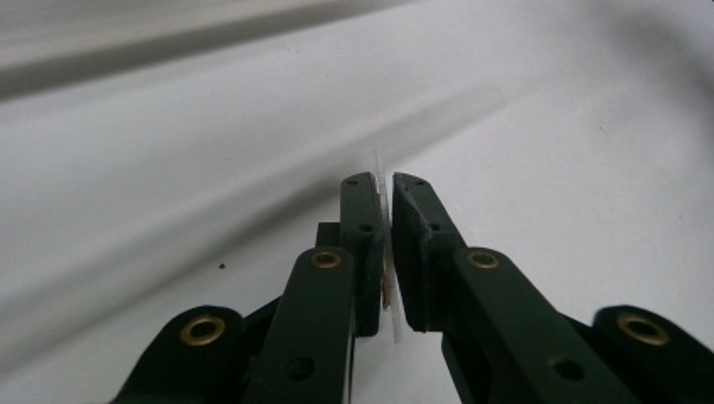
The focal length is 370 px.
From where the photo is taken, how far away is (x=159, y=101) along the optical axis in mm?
117

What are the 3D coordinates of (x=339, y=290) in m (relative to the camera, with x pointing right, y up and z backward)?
(-0.003, -0.016, -0.065)

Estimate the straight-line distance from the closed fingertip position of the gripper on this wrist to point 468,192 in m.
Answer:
0.052

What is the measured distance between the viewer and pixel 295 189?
122 millimetres

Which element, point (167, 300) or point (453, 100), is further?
point (453, 100)

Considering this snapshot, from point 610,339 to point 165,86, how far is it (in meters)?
0.134

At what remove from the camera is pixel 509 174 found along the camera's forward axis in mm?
162

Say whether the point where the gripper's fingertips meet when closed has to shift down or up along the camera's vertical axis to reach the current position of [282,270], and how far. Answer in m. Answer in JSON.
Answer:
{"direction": "down", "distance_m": 0.019}

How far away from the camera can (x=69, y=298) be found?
9.0 centimetres

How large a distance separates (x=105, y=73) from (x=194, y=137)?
1.32 inches

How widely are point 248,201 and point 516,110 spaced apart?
13.8cm

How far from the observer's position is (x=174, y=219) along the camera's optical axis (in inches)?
4.16

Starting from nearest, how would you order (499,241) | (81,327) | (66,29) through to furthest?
(81,327) → (66,29) → (499,241)

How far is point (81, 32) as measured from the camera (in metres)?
0.116

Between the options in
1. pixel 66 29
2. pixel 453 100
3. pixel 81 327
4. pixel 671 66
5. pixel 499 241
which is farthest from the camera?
pixel 671 66

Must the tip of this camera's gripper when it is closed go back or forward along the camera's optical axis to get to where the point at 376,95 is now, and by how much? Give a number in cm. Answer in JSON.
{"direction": "forward", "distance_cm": 3.9}

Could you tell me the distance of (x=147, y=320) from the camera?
0.310 ft

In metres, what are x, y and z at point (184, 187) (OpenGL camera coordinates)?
(-0.052, 0.004, -0.110)

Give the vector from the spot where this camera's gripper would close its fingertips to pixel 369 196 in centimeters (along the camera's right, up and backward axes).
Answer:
(-0.7, 0.4, 1.4)

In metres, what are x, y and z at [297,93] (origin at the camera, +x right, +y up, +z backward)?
(-0.023, 0.041, -0.137)

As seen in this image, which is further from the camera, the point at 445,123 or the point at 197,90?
the point at 445,123

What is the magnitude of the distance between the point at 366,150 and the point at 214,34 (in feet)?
0.230

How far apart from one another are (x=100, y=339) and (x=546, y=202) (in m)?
0.169

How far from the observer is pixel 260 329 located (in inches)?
2.69

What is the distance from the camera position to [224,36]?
0.443 ft

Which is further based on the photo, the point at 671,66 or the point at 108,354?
the point at 671,66

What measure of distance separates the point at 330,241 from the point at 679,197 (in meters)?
0.220
